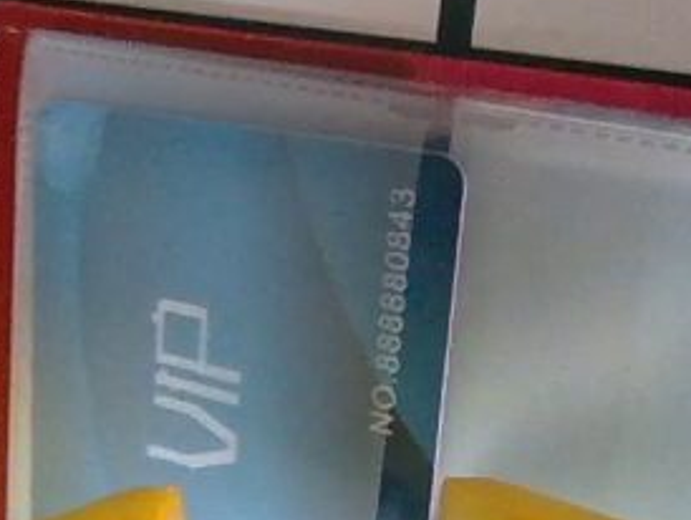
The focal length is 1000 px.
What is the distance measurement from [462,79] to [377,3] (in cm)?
1.5

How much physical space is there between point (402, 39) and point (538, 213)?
2.7 cm

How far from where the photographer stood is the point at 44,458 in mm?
132

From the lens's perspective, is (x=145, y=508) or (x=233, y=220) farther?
(x=233, y=220)

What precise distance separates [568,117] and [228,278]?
0.043 meters

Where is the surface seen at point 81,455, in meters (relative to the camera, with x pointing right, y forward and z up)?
(-0.034, 0.129, -0.025)

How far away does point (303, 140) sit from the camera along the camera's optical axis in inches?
4.28

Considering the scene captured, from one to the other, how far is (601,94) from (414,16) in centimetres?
2.3

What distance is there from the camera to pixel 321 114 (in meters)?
0.108

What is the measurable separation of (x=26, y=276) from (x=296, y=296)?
0.038m

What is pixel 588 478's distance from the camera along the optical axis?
0.345 ft

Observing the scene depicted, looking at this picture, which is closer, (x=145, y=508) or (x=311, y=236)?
(x=145, y=508)

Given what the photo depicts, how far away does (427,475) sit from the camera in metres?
0.111

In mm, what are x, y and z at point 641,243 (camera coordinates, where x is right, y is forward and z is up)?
(28, 97, 2)

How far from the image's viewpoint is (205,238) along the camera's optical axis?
11.5cm

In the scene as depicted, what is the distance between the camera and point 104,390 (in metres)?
0.125

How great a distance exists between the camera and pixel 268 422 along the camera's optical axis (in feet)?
0.387

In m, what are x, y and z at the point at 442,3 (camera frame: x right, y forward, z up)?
(0.011, 0.109, 0.028)

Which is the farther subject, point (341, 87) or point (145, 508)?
point (341, 87)

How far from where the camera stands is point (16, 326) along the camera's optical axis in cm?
12.9

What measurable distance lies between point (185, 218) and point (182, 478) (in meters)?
0.033
